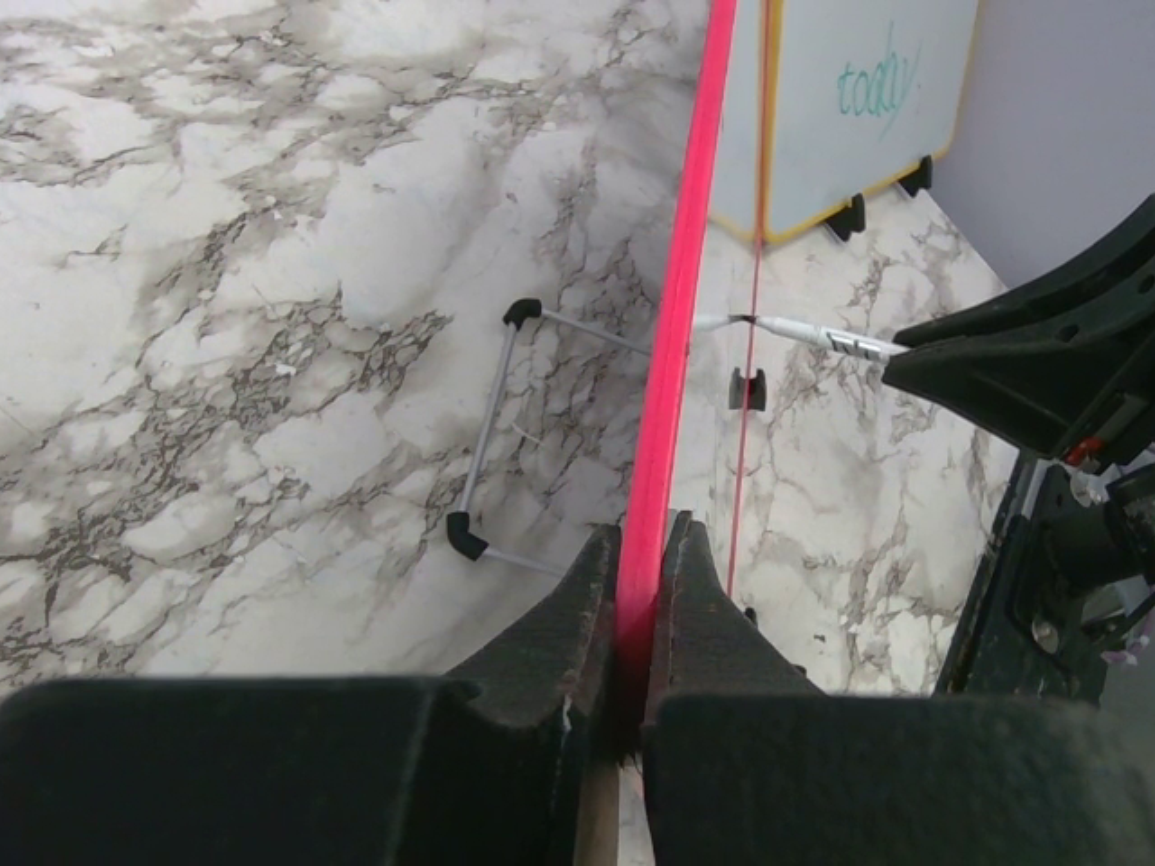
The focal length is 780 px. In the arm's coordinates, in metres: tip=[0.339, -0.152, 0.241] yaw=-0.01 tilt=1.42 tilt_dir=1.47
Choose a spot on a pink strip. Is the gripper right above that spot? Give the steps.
Pink strip: pixel (677, 307)
Where the gripper would land: (372, 726)
Error right in the image ≈ -0.012 m, after correcting for the viewing angle (in raw pixels, the point is right of the landing spot)
Error up in the image ≈ 0.029 m
Image right, in the arm's axes = (cos(yaw), sin(yaw)) = (cos(-0.01), sin(-0.01)) = (1.000, -0.010)
Image up, in the arm's axes = (-sin(yaw), cos(yaw)) = (0.010, 1.000)
Move = error right × image right + error up × image up = -0.012 × (1.000, -0.010) + 0.029 × (0.010, 1.000) = (-0.012, 0.029) m
New position = tip + move = (0.339, -0.152) + (-0.012, 0.029) = (0.327, -0.123) m
Length of the move = √((-0.012)² + 0.029²) = 0.031 m
Lined up (within 0.02 m)? 0.031 ≥ 0.02, so no
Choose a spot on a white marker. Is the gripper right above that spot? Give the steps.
White marker: pixel (836, 341)
Where the gripper would land: (372, 726)
Error right in the image ≈ 0.141 m
Error up in the image ≈ 0.158 m
Image right, in the arm's axes = (cos(yaw), sin(yaw)) = (cos(-0.01), sin(-0.01)) = (1.000, -0.010)
Image up, in the arm's axes = (-sin(yaw), cos(yaw)) = (0.010, 1.000)
Move = error right × image right + error up × image up = 0.141 × (1.000, -0.010) + 0.158 × (0.010, 1.000) = (0.143, 0.157) m
New position = tip + move = (0.339, -0.152) + (0.143, 0.157) = (0.482, 0.005) m
Length of the move = √(0.143² + 0.157²) = 0.212 m
Lined up (within 0.02 m)? 0.212 ≥ 0.02, so no
